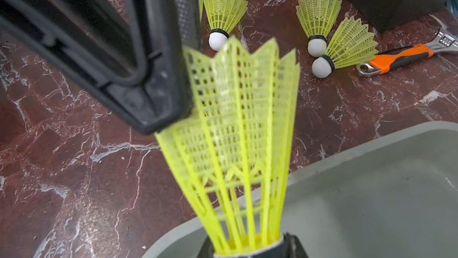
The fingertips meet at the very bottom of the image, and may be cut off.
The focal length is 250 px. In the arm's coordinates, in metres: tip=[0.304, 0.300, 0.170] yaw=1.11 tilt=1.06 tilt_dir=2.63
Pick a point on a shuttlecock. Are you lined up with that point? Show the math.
Shuttlecock: at (238, 133)
Going straight down, the gripper lands at: (252, 248)
Gap right in the picture ~ -0.008 m
Gap up in the picture ~ 0.023 m
Picture right, in the arm's axes = (cos(yaw), sin(yaw)) = (cos(1.11), sin(1.11)) = (0.445, 0.896)
Picture up, in the arm's axes = (-sin(yaw), cos(yaw)) = (-0.896, 0.445)
Move = gap right * picture right + gap up * picture up = -0.008 * (0.445, 0.896) + 0.023 * (-0.896, 0.445) = (-0.024, 0.003) m
Target = tip + move = (0.304, 0.300) + (-0.024, 0.003) = (0.280, 0.303) m
Distance to move = sqrt((-0.024)**2 + 0.003**2) = 0.024 m
Lined up (within 0.02 m)? 0.024 >= 0.02, so no
